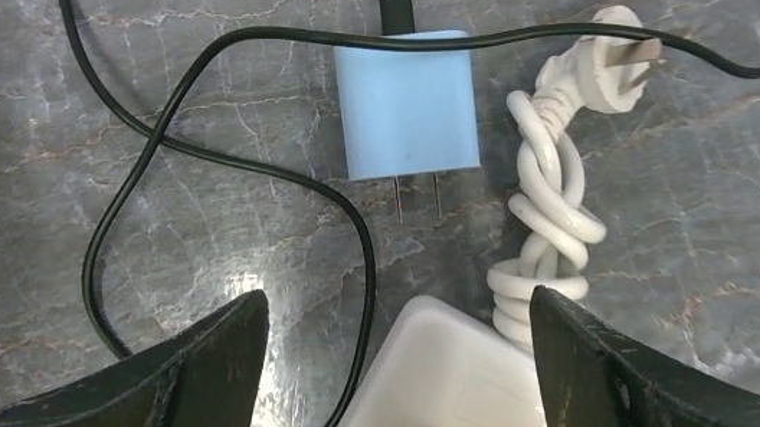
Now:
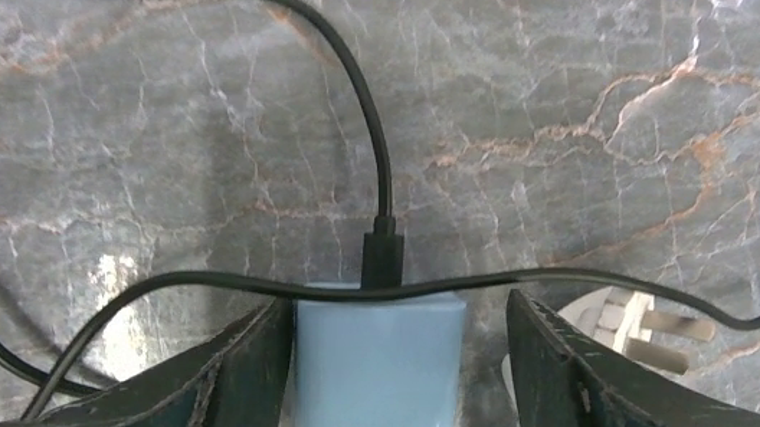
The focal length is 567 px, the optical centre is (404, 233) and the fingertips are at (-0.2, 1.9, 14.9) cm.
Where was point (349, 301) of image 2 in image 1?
[372, 46]
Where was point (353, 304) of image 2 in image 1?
[376, 48]
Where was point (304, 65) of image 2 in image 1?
out of view
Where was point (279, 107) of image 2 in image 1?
out of view
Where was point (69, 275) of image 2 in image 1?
[165, 57]
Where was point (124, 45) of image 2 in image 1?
out of view
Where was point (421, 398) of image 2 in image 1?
[442, 119]
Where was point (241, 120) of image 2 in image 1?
out of view
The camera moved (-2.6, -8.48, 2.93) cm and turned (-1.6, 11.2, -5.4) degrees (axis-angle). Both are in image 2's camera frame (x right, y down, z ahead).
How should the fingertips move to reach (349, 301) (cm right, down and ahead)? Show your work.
Same point in image 1: (372, 46)
Lens distortion: small
Corrected for the turn = (372, 46) rotated by (1.6, -11.2, 5.4) degrees = (277, 15)
Disparity in y = 15 - 301 = -286 px
Pixels from centre = 15 - 233 = -218 px
Depth = (focal length × move down - pixels from centre × move ahead) / disparity = (567 × (-8.48) - (-218) × 2.93) / (-286) = (-4808.16 - (-638.74)) / (-286) = -4169.42 / (-286) = 14.6 cm
Right of the camera = (x - centre x) × depth / focal length = (349 - 404) × 14.6 / 567 = -1.4 cm
Down from the camera = (y - centre y) × depth / focal length = (301 - 233) × 14.6 / 567 = 1.8 cm
From the fingertips = (right, down, depth) - fingertips = (-1.4, 1.8, 14.6) - (-0.2, 1.9, 14.9) = (-1.2, -0.1, -0.3) cm
Between the fingers? yes
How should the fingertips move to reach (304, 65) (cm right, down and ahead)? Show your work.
Same point in image 1: out of view, so can't triangulate
Depth by eye ≈ 14.9 cm
Right of the camera = (x - centre x) × depth / focal length = (304 - 404) × 14.9 / 567 = -2.6 cm
Down from the camera = (y - centre y) × depth / focal length = (65 - 233) × 14.9 / 567 = -4.4 cm
From the fingertips = (right, down, depth) - fingertips = (-2.6, -4.4, 14.9) - (-0.2, 1.9, 14.9) = (-2.4, -6.3, 0.0) cm
Between the fingers? no
